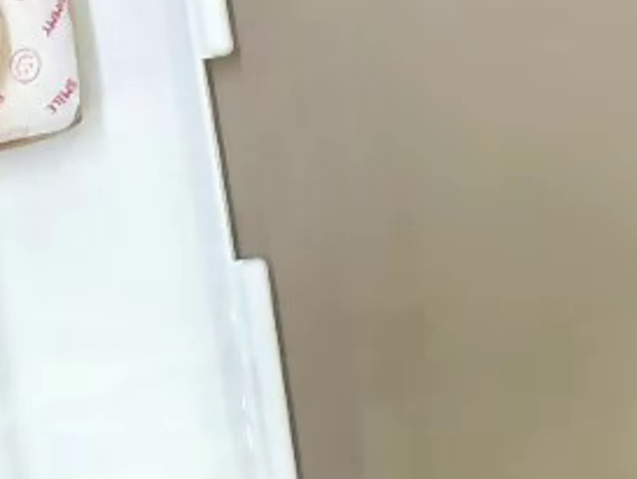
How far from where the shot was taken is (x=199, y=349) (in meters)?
0.428

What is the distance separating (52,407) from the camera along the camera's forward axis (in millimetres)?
438

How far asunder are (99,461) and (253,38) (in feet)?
0.784

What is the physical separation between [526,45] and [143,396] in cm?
26.6

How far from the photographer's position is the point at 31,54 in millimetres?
414

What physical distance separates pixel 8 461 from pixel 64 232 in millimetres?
137

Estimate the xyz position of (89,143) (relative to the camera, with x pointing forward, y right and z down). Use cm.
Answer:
(41.9, -11.5, -5.0)

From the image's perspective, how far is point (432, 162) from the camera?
0.417 meters

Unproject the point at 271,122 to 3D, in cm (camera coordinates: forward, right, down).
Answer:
(41.9, -2.2, -5.8)

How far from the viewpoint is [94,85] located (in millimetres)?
415

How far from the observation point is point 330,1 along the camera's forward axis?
410mm

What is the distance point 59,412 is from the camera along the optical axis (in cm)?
43.8

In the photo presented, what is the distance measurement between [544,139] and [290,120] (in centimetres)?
12.7

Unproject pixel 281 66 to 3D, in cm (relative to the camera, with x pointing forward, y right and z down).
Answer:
(41.5, -1.7, -8.6)

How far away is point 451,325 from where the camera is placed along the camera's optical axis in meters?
0.426

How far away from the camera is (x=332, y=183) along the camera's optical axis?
0.421 meters

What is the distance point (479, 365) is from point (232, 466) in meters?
0.140

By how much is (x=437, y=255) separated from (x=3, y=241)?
22.7 centimetres
